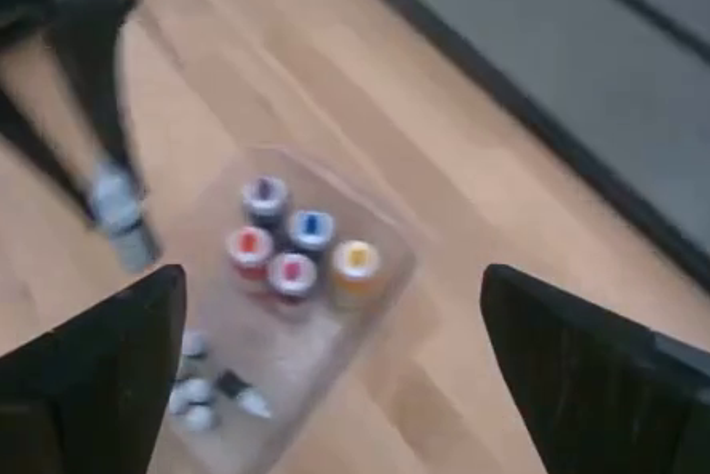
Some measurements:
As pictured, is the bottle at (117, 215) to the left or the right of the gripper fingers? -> left
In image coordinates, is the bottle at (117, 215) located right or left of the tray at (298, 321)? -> left
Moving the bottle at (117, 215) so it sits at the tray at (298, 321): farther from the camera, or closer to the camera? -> farther
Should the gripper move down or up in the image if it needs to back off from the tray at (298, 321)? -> up
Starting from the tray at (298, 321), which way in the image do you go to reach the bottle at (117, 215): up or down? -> up
